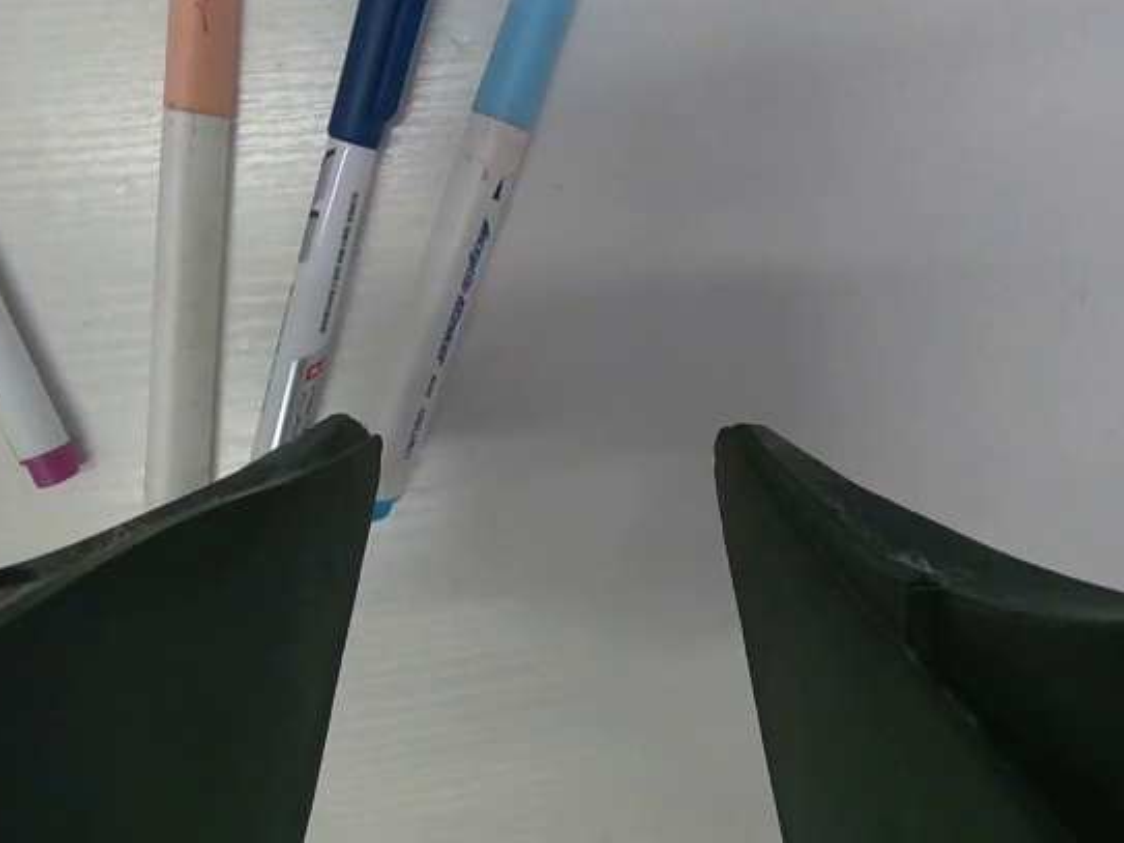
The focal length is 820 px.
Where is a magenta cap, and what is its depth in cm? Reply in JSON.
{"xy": [50, 469], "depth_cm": 17.5}
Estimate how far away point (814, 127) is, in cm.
18.0
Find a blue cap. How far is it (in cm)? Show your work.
Location: (543, 5)
Opposite edges: (497, 38), (556, 58)
Size in pixels = √((556 − 497)² + (58 − 38)²) = 62 px
Real size ≈ 1.3 cm
Distance from the camera = focal length × real size / size in pixels = 820 × 1.3 / 62 = 17.2 cm
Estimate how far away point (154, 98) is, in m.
0.17
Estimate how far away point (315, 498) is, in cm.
11.5
